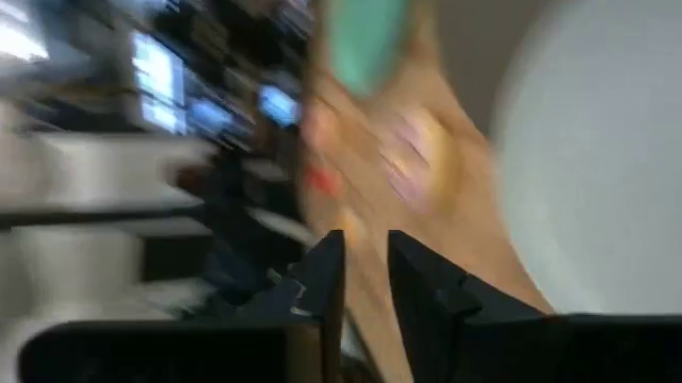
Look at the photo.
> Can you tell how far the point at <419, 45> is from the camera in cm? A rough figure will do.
Around 33 centimetres.
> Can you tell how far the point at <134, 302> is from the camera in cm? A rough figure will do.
Around 334 centimetres.
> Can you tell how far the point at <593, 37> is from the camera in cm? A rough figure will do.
Around 18 centimetres.
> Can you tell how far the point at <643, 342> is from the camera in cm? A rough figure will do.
Around 4 centimetres.
